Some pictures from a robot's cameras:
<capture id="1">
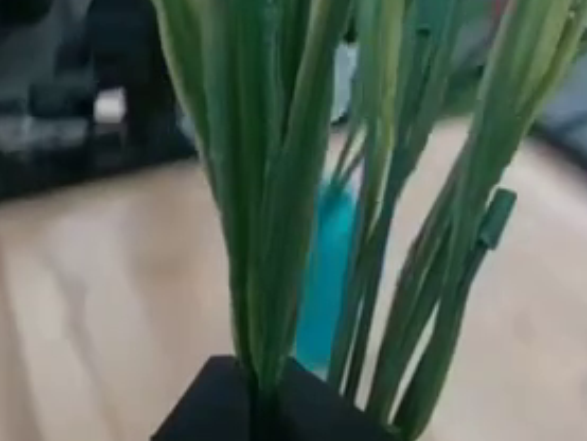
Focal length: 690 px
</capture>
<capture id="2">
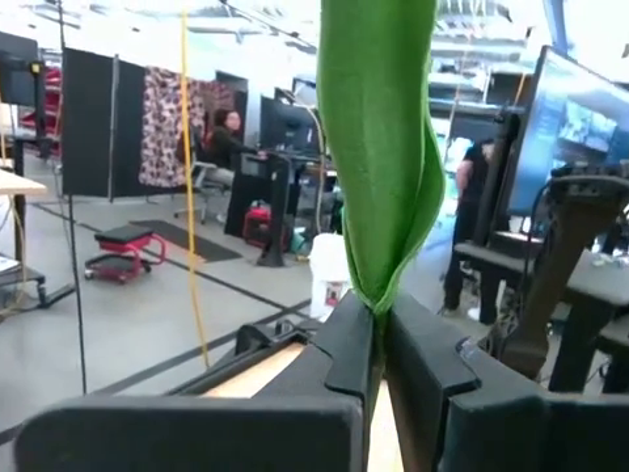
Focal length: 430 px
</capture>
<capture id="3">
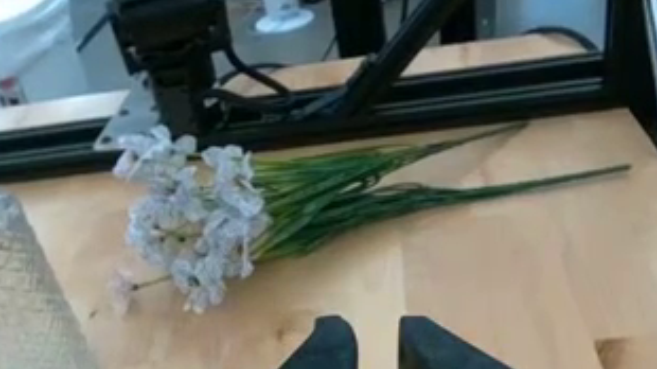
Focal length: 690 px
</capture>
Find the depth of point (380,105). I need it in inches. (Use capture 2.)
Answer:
3.2
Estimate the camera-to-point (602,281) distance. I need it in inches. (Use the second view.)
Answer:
40.6
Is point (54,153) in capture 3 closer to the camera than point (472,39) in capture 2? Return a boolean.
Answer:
True
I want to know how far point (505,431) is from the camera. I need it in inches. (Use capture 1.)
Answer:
17.7
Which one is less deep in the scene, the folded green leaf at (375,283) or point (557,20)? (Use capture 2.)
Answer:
folded green leaf at (375,283)
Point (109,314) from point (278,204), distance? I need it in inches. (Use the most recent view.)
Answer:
5.2
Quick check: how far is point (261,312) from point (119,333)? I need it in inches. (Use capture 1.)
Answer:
16.6
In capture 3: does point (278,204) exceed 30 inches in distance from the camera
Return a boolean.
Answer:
False
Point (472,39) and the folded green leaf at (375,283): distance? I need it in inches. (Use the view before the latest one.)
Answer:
209.0
